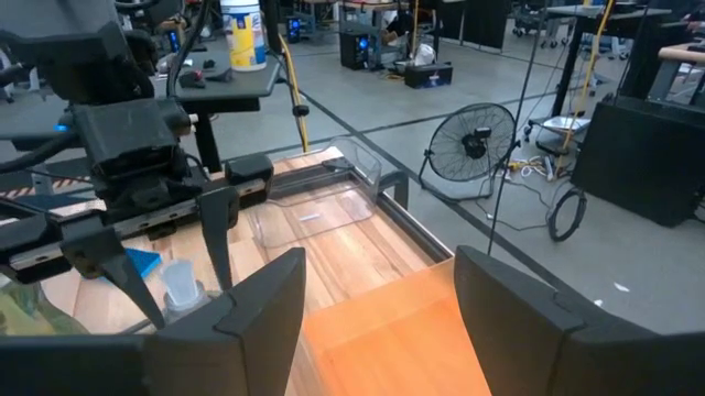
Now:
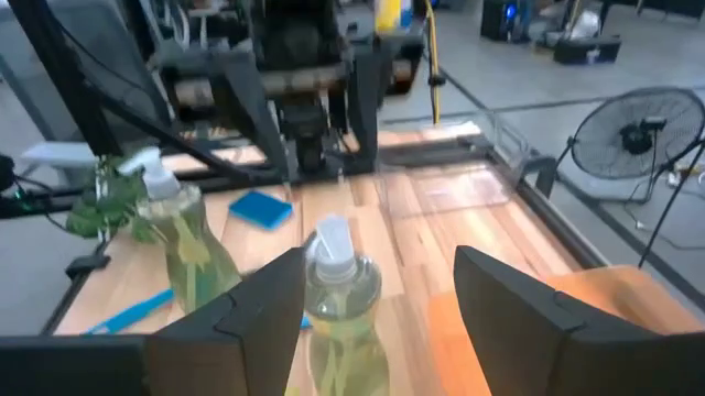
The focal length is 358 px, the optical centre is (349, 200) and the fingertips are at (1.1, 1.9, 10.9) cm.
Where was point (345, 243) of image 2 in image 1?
[190, 287]
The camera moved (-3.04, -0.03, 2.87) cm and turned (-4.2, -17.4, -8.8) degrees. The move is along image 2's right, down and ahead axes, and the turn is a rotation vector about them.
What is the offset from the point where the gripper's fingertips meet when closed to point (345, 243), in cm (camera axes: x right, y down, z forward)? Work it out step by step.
In image 1: (190, 287)
Lens distortion: small
Without the rotation = (190, 287) rotated by (4.2, 17.4, 8.8) degrees = (301, 239)
Parallax in x = 301 - 345 = -44 px
Pixels from centre = 301 - 349 = -48 px
Depth = (focal length * move right - pixels from centre * move ahead) / parallax = (358 * (-3.04) - (-48) * 2.87) / (-44) = (-1088.32 - (-137.76)) / (-44) = -950.56 / (-44) = 21.6 cm
Right of the camera = (x - centre x) * depth / focal length = (345 - 349) * 21.6 / 358 = -0.2 cm
Down from the camera = (y - centre y) * depth / focal length = (243 - 200) * 21.6 / 358 = 2.6 cm
Offset = (right, down, depth) - fingertips = (-0.2, 2.6, 21.6) - (1.1, 1.9, 10.9) = (-1.3, 0.7, 10.7) cm
Between the fingers? no
